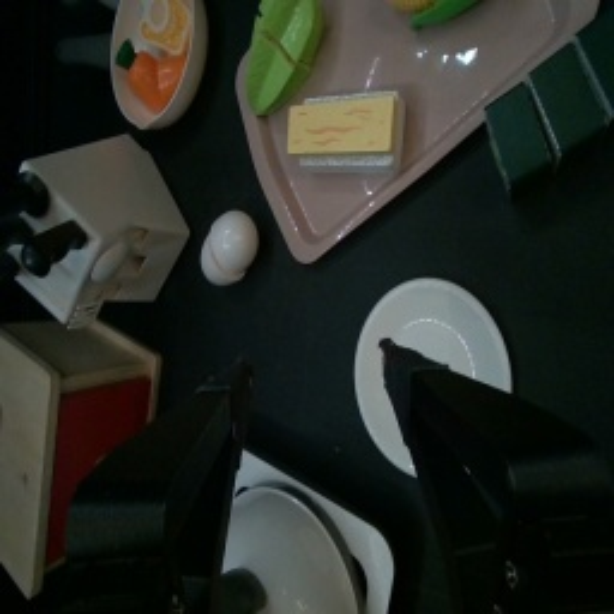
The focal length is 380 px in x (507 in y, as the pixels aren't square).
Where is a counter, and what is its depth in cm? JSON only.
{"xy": [289, 324], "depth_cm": 32.2}
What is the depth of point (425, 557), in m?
0.271
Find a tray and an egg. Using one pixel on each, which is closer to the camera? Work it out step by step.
Tray: at (456, 109), depth: about 26.7 cm
Egg: at (231, 245), depth: about 30.1 cm
Comparison: 26.7 < 30.1
Closer to the camera: tray
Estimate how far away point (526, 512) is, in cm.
7.1
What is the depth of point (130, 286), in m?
0.346
